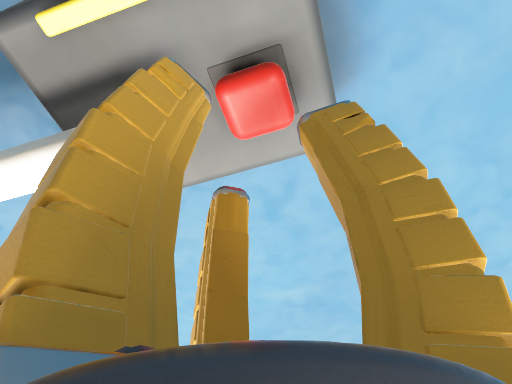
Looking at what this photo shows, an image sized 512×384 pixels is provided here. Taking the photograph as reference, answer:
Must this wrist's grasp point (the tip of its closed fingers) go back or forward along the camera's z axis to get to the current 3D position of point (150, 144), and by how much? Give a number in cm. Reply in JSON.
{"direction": "back", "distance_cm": 5.7}

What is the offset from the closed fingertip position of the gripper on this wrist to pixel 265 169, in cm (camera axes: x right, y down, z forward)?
(1.1, -0.2, 14.9)

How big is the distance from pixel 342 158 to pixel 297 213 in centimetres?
21.5

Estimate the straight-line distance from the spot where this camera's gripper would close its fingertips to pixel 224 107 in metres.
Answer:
0.043

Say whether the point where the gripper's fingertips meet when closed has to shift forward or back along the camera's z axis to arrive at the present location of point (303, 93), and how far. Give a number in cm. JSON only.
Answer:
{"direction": "forward", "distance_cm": 5.1}

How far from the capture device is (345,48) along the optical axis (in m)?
0.226

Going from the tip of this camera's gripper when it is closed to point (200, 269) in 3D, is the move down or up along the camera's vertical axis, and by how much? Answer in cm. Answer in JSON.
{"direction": "down", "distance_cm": 4.5}

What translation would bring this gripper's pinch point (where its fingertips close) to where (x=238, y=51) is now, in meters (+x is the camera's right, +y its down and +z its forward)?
(-0.004, -0.051, 0.036)

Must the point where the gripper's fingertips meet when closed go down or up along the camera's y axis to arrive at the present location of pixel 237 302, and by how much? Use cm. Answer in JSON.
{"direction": "down", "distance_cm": 5.1}

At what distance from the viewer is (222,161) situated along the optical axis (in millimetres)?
211

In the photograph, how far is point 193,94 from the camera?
4.35 inches

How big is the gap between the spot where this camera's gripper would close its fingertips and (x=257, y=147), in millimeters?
72

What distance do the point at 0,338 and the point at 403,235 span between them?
71mm

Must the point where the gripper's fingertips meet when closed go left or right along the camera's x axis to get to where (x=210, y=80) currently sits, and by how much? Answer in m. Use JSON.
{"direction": "left", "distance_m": 0.019}

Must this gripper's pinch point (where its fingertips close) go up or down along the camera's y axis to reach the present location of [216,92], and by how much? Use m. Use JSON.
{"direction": "up", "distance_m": 0.031}

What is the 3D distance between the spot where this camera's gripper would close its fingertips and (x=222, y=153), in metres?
0.075

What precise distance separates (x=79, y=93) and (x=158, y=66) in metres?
0.100

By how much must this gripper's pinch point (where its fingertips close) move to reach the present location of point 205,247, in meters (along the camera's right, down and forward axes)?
(-0.016, 0.037, 0.004)

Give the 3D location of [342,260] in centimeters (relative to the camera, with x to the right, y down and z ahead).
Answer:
(8.7, 6.9, 35.9)

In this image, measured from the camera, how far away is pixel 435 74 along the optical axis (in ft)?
0.783
